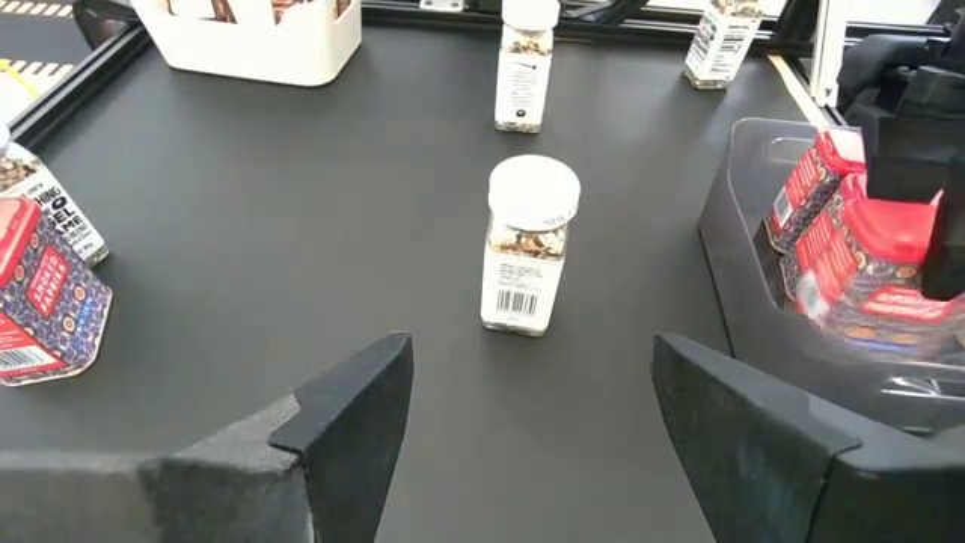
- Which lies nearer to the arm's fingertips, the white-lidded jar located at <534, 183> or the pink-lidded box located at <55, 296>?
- Should be the white-lidded jar.
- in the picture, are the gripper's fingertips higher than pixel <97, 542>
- Yes.
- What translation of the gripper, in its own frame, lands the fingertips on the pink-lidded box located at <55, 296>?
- The fingertips will meet the pink-lidded box located at <55, 296> after a gripper-frame move of 244 millimeters left, 44 millimeters down and 144 millimeters forward.
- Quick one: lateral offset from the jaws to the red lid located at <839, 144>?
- 219 millimeters right to line up with the red lid located at <839, 144>.
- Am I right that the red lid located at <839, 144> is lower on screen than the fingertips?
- No.
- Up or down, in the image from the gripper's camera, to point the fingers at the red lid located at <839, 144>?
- Move up in the image.
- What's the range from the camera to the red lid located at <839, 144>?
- About 315 millimeters.
